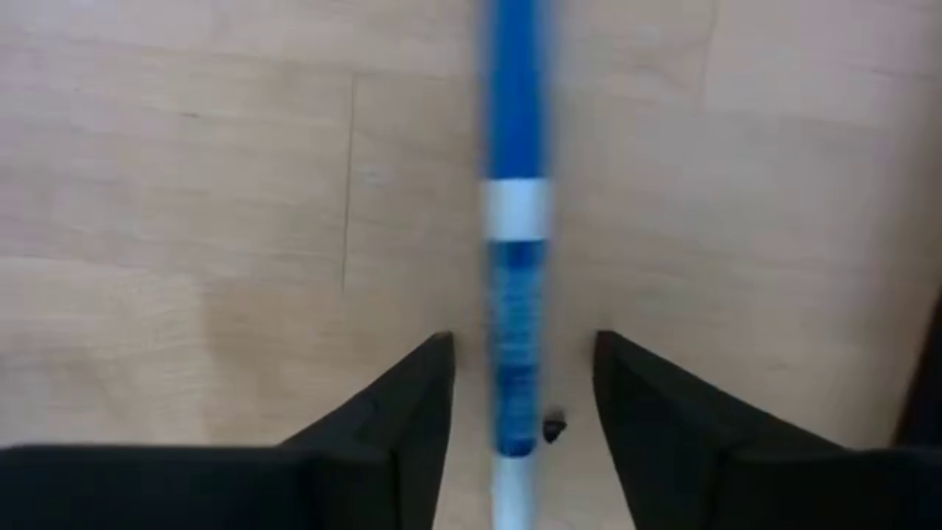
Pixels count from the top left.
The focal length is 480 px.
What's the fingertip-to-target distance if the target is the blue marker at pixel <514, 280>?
Around 0.02 meters to the blue marker at pixel <514, 280>.
